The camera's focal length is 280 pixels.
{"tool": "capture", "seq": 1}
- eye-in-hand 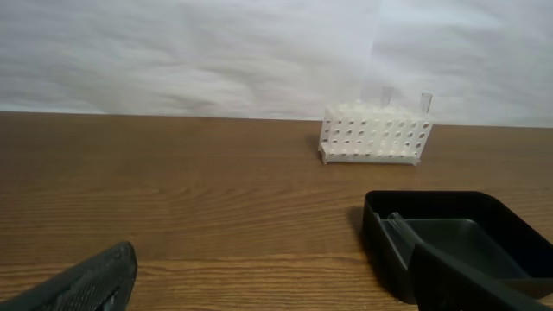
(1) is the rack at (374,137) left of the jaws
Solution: No
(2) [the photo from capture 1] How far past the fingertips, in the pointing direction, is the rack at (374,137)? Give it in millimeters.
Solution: 375
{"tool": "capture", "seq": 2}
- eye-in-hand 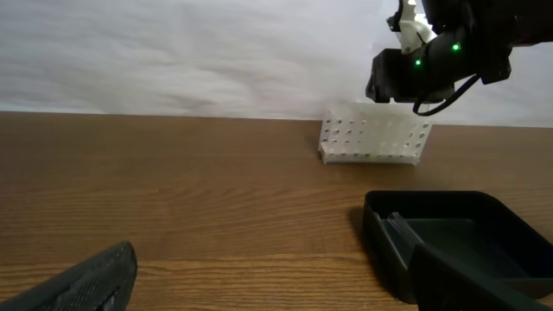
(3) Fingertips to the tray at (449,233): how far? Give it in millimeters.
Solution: 357
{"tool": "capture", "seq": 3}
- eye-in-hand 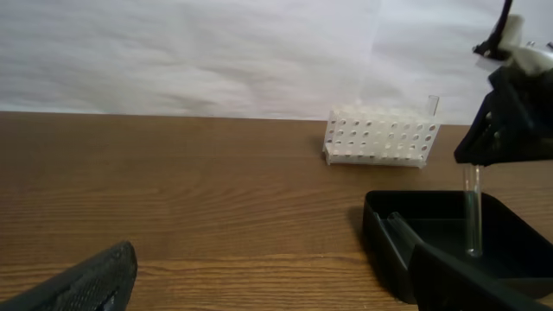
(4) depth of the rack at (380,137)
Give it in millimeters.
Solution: 476
